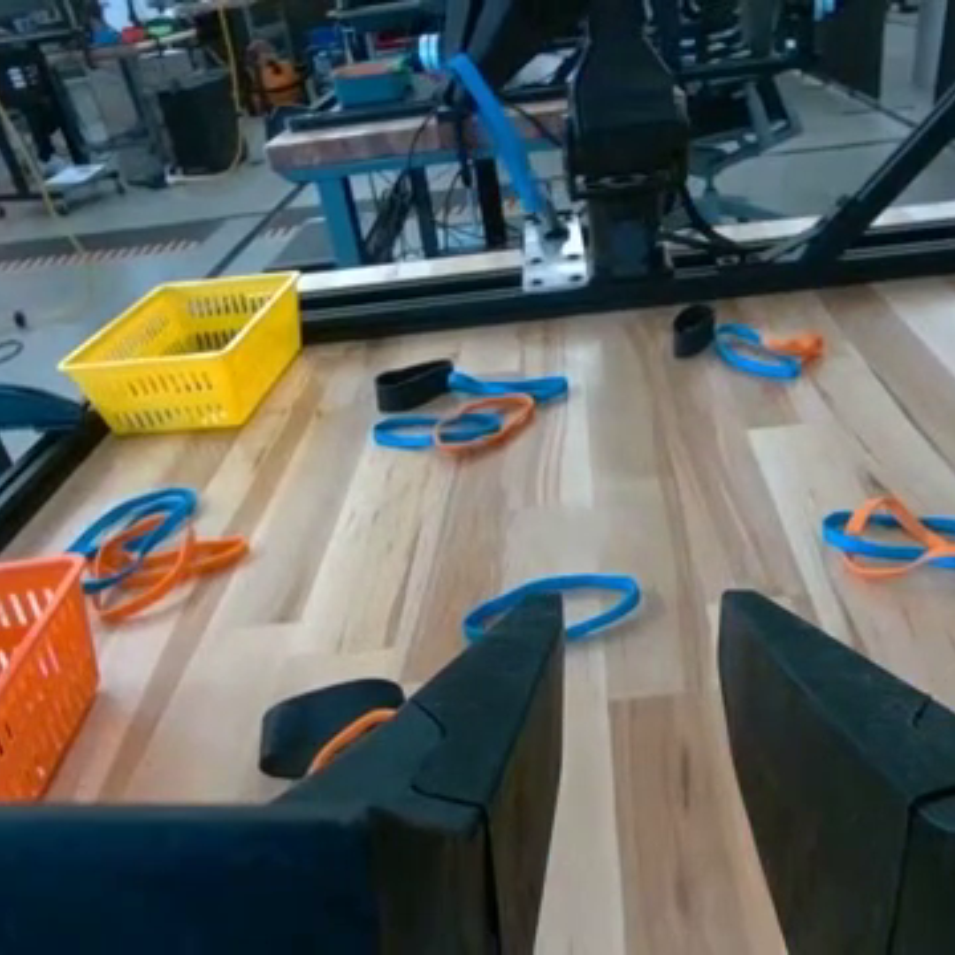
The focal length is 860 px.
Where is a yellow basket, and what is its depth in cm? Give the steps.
Pixel: (176, 370)
Opposite edges: (59, 368), (297, 346)
Apparent size = sqrt((297 - 59)**2 + (368 - 346)**2) = 239 px
True size ~ 15.6 cm
Distance from the camera = focal length * true size / apparent size = 860 * 15.6 / 239 = 56.1 cm
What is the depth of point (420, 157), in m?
1.641
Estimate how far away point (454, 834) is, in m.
0.049
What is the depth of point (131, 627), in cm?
39.2
